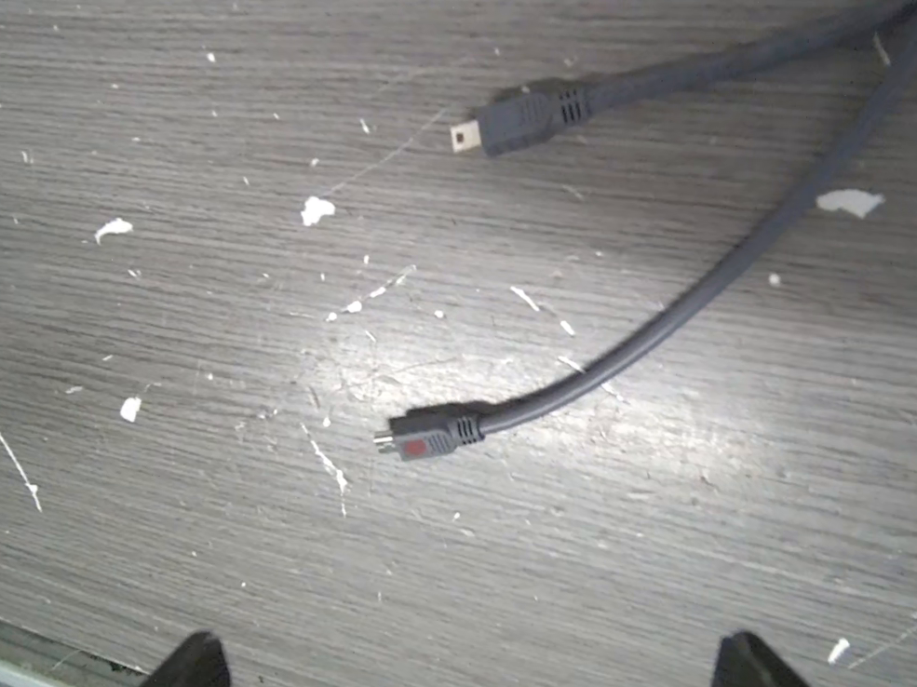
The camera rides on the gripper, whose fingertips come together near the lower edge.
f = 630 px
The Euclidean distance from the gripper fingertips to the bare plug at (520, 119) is 10.9 cm.
